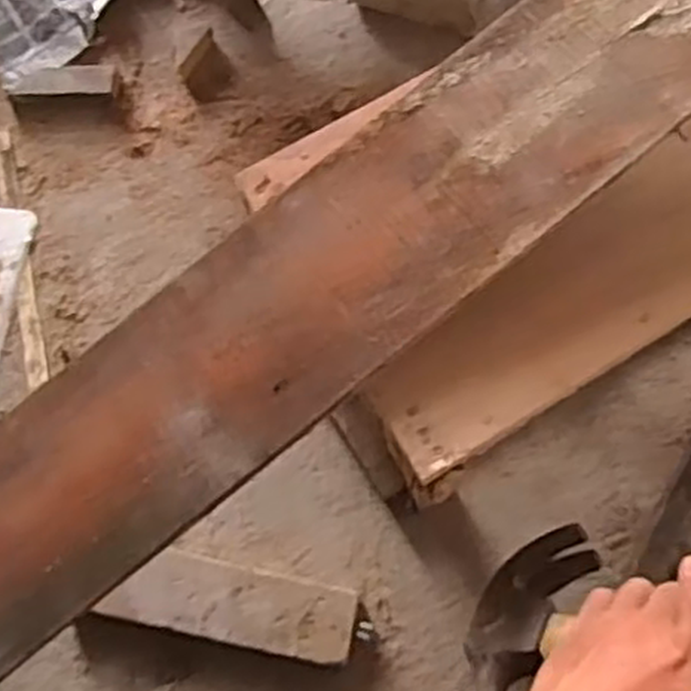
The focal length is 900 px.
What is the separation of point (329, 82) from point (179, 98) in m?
0.144

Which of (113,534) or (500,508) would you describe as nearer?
(113,534)

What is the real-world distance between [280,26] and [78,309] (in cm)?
33.1

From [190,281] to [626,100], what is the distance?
0.282 metres

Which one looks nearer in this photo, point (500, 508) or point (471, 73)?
point (471, 73)

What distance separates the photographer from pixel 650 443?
2.431 feet

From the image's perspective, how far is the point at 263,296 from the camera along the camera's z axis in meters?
0.534

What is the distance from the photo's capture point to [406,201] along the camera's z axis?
0.526m

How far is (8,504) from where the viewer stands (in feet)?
1.787

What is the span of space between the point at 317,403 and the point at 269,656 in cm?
25.3

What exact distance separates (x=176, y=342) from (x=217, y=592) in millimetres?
237

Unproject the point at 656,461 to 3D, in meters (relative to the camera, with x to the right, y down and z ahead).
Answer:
(0.249, 0.090, 0.738)

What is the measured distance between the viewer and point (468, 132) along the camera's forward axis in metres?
0.528

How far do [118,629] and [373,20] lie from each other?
57.5 centimetres

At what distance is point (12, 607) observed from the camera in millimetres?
534

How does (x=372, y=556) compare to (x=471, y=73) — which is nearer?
(x=471, y=73)

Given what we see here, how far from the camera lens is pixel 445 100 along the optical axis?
53.5 centimetres

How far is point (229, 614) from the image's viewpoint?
693 mm

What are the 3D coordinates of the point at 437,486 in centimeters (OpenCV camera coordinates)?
(5.3, 7.8, 53.6)

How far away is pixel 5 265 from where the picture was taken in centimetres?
80.1

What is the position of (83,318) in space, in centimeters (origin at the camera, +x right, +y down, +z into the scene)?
(-22.4, -2.6, 79.0)
